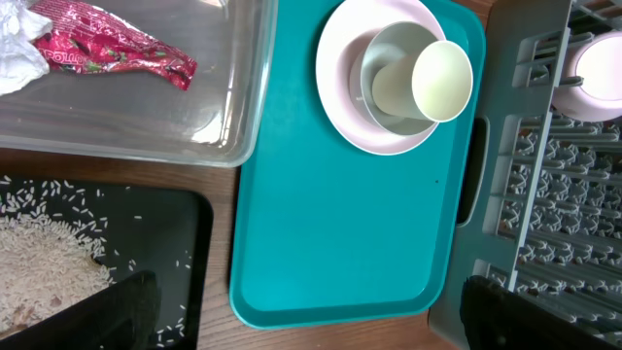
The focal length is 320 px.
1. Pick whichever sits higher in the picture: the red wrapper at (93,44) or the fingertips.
The red wrapper at (93,44)
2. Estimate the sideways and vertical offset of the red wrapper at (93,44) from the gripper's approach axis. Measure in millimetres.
172 millimetres to the left and 57 millimetres up
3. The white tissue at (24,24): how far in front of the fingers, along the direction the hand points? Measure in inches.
6.4 inches
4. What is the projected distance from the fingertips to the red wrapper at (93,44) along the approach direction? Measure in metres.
0.195 metres
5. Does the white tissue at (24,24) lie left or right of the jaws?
Left
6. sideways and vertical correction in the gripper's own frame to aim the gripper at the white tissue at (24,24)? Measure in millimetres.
193 millimetres to the left and 71 millimetres up
